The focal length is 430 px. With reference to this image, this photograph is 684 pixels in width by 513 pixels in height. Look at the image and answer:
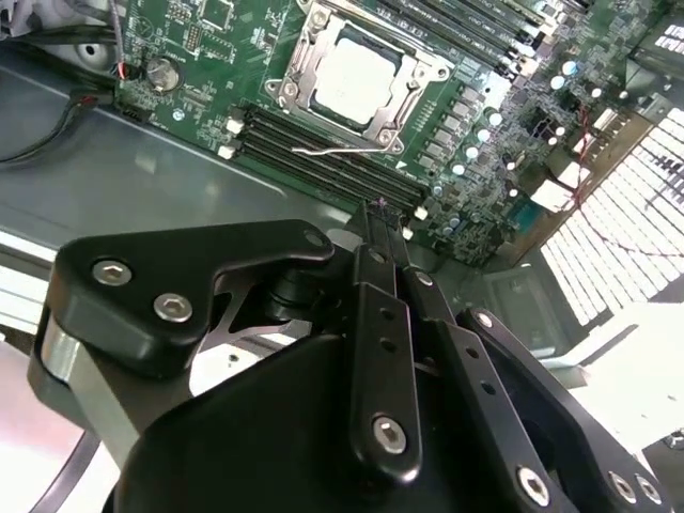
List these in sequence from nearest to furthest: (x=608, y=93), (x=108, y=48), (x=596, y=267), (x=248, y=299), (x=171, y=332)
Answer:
(x=171, y=332)
(x=248, y=299)
(x=596, y=267)
(x=608, y=93)
(x=108, y=48)

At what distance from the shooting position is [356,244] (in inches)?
5.38

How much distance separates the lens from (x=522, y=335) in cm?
24.6

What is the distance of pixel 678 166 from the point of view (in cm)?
21.7

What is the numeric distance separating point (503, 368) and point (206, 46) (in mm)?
256

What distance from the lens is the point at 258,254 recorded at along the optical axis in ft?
0.325

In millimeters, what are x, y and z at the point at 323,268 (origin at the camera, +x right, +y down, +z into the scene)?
(-5, 4, 115)

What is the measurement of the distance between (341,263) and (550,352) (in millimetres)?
163

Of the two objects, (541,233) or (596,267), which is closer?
(596,267)

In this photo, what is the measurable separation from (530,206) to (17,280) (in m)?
0.313

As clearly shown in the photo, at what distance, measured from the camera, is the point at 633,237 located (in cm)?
22.5

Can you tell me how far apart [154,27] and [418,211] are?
0.683 ft

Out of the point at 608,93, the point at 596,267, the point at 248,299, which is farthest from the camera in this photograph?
the point at 608,93

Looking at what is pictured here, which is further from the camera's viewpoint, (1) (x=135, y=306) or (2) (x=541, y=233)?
(2) (x=541, y=233)

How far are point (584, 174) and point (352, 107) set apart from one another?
6.12 inches

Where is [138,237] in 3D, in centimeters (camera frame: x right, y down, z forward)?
(-4.1, -0.3, 8.5)

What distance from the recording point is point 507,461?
2.67 inches

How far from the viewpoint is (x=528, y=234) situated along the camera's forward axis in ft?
1.013

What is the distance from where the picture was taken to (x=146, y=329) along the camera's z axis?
0.068m

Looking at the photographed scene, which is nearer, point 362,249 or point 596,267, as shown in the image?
point 362,249

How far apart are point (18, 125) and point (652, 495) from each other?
31.7cm

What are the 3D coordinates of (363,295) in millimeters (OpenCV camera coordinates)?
(5, 10, 97)

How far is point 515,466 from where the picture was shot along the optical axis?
0.068 m
